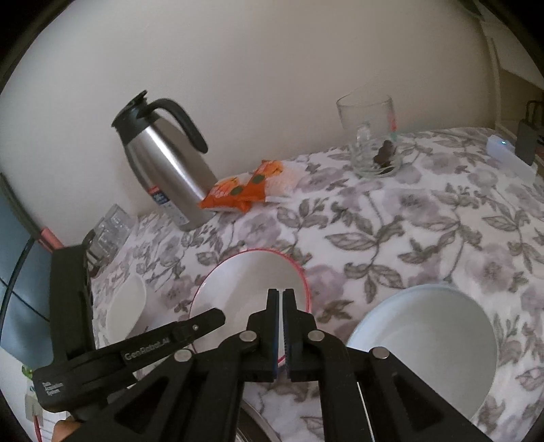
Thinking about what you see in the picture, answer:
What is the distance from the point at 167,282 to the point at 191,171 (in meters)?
0.20

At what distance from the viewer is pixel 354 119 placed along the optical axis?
22.4 centimetres

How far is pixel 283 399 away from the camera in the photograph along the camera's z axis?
0.485ft

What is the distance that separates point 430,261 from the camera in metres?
0.17

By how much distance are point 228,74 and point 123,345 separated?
44.5cm

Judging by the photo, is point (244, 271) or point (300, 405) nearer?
point (300, 405)

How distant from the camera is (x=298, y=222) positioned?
0.924 ft

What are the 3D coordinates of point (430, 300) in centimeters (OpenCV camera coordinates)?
(11.0, 4.4, 11.4)

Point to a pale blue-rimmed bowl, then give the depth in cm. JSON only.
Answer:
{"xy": [422, 343], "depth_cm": 11.9}

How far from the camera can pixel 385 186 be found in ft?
0.84

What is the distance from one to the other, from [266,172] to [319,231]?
5.33 inches

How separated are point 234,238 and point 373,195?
0.691 ft

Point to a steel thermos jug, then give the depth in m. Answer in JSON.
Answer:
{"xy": [167, 170], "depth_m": 0.307}

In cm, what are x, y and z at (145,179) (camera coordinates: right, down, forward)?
(-23.6, -10.8, 31.3)

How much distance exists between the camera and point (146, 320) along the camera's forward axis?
214mm

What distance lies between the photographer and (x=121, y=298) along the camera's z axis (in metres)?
0.26

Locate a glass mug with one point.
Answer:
(372, 136)

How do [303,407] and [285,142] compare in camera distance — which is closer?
[303,407]

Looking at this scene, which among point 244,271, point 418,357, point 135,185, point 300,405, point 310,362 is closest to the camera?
point 310,362

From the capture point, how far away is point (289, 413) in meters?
0.14
